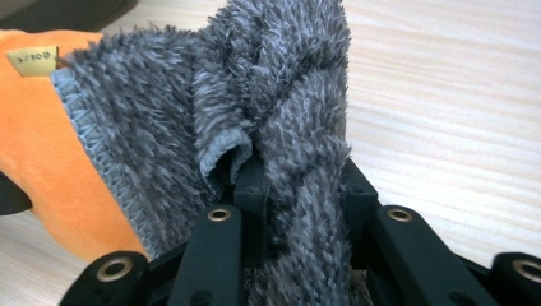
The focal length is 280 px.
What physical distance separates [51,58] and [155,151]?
5.7cm

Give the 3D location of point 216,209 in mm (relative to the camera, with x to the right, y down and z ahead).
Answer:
(-14, 15, 73)

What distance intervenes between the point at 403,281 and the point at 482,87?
23.4 centimetres

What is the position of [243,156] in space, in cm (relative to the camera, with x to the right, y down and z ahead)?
(-0.8, 0.1, 8.7)

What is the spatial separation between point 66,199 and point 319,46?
4.17 inches

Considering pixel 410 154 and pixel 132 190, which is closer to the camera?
pixel 132 190

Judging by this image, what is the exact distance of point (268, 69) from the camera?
0.086 m

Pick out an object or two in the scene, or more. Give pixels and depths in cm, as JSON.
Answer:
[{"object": "orange plush", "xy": [38, 147], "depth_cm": 10.5}, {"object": "cloth", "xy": [274, 96], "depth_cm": 8.6}]

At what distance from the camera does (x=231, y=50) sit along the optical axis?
94mm

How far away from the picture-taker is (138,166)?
3.47 inches

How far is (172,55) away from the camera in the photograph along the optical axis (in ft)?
0.307

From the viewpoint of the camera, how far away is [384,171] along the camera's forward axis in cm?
19.0

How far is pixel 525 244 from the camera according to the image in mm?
159

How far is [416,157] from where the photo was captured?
193mm

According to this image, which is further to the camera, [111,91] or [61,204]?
[61,204]

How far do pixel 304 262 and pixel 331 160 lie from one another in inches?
1.14

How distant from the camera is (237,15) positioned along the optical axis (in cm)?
9.3

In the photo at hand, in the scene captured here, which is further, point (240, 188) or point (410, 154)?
point (410, 154)
